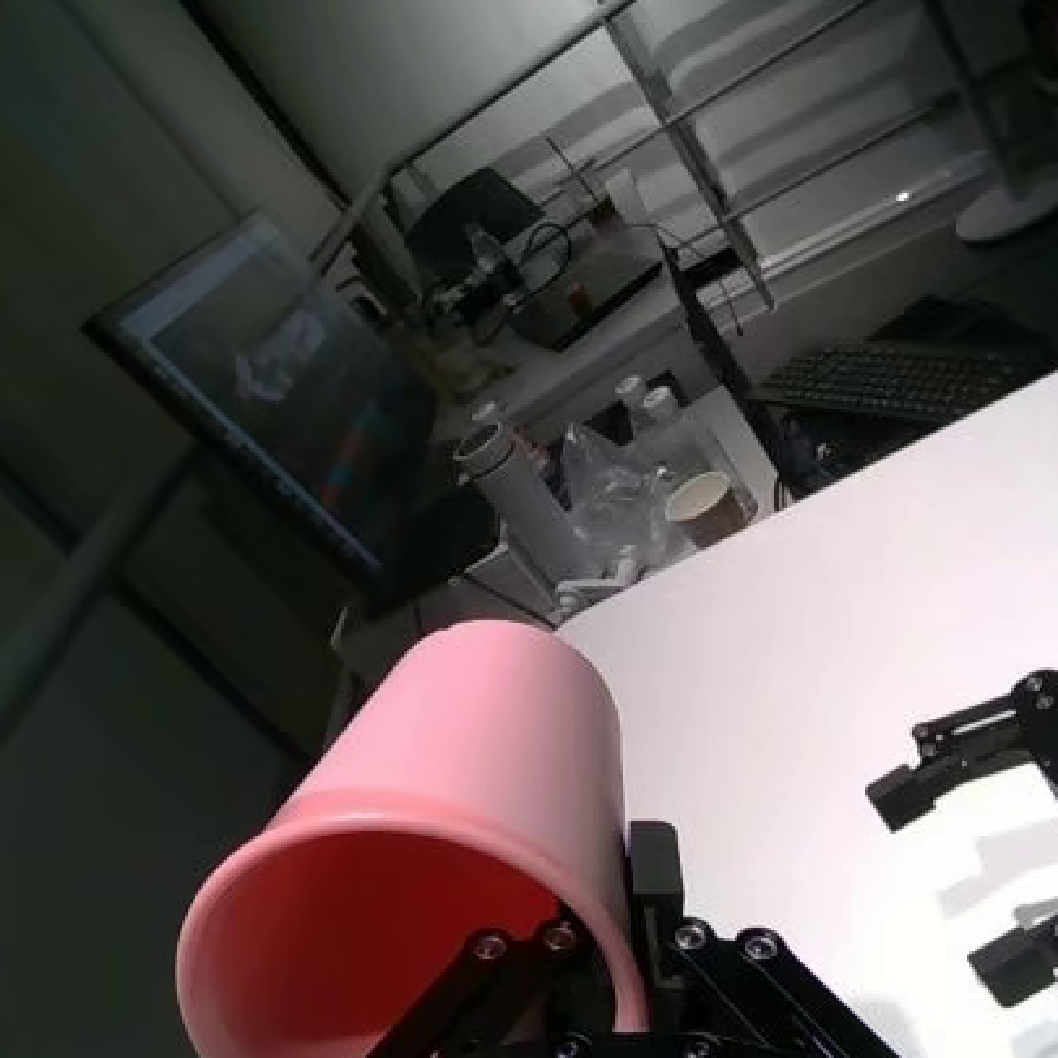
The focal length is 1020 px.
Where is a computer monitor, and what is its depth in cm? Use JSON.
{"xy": [261, 358], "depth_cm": 109.6}
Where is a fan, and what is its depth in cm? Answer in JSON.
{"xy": [1025, 199], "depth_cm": 268.0}
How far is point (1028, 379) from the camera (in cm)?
103.5
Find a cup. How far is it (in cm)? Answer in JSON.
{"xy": [702, 506], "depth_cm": 103.0}
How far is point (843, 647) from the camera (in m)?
0.609
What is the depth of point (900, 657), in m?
0.573
